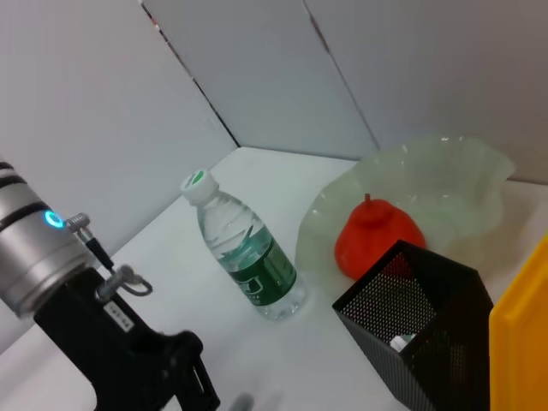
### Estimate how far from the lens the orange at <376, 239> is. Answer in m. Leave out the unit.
0.48

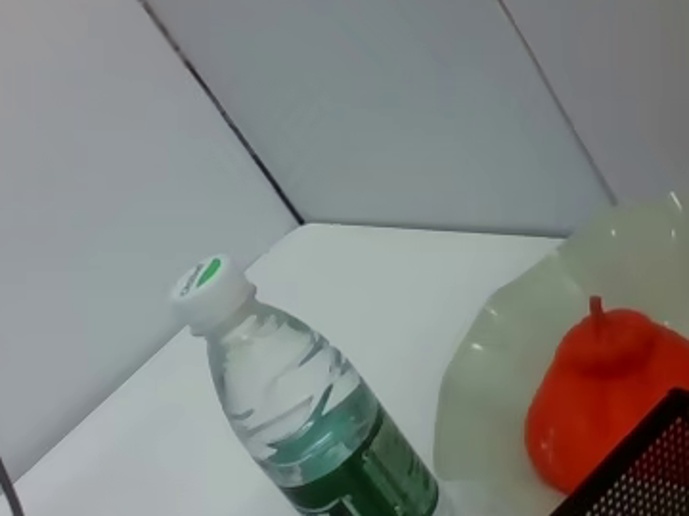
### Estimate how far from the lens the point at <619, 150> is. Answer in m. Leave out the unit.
0.62

